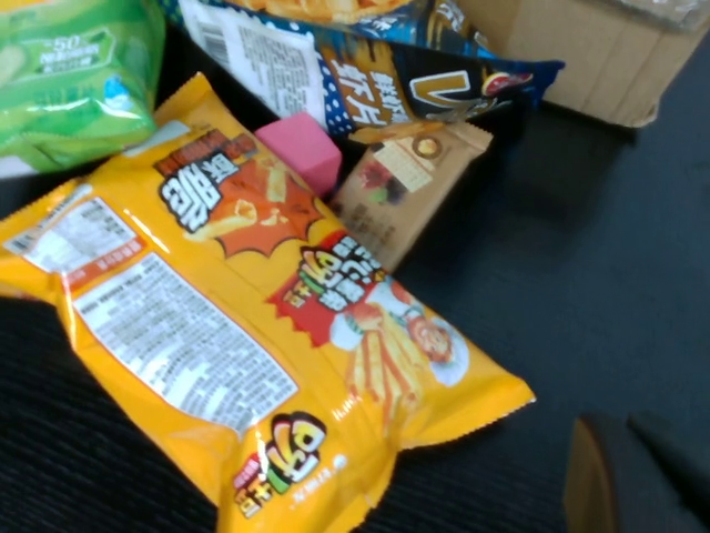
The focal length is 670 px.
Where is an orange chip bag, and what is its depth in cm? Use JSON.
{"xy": [247, 333], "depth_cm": 29.0}
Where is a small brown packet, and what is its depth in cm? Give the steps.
Location: (403, 178)
Endpoints: (369, 149), (441, 204)
Span in the image = √((441 - 369)² + (204 - 149)²) = 91 px
Physical span ≈ 5.4 cm
Distance from the camera = focal length × physical span / span in the image = 670 × 5.4 / 91 = 39.8 cm
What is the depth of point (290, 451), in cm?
26.5
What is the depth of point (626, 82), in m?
0.414
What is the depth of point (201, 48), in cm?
39.2
